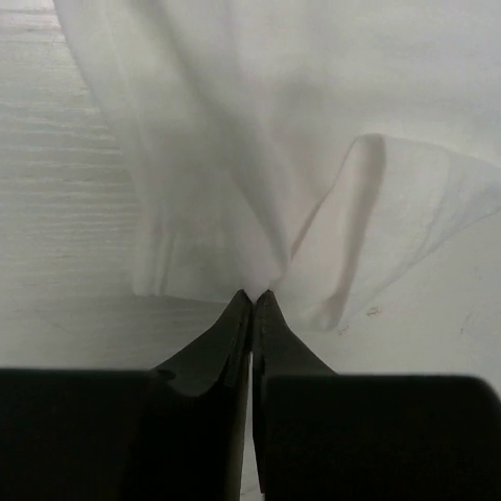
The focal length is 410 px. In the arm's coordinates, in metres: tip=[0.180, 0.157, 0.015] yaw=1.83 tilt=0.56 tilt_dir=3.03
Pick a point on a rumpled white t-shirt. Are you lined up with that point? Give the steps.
Rumpled white t-shirt: at (357, 125)
Where the gripper would land: (252, 293)
Error right in the image ≈ 0.037 m
Error up in the image ≈ 0.062 m
Image right, in the arm's axes = (cos(yaw), sin(yaw)) = (cos(1.83), sin(1.83)) = (-0.256, 0.967)
Image up, in the arm's axes = (-sin(yaw), cos(yaw)) = (-0.967, -0.256)
Move = error right × image right + error up × image up = 0.037 × (-0.256, 0.967) + 0.062 × (-0.967, -0.256) = (-0.069, 0.020) m
Goal = tip + move = (0.180, 0.157) + (-0.069, 0.020) = (0.111, 0.177) m
Distance to move = √((-0.069)² + 0.020²) = 0.072 m
Lined up (within 0.02 m)? 0.072 ≥ 0.02, so no
